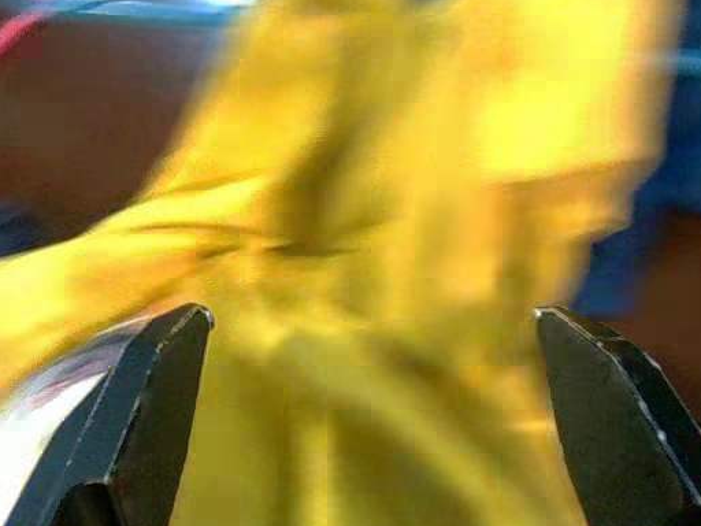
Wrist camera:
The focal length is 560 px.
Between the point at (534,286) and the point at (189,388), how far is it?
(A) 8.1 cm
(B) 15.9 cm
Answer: A
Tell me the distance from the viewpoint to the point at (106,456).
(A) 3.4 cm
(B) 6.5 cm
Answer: B
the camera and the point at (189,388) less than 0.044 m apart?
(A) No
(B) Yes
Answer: A
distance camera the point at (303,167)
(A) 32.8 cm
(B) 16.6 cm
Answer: B
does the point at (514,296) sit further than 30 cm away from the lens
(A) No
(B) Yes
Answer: A
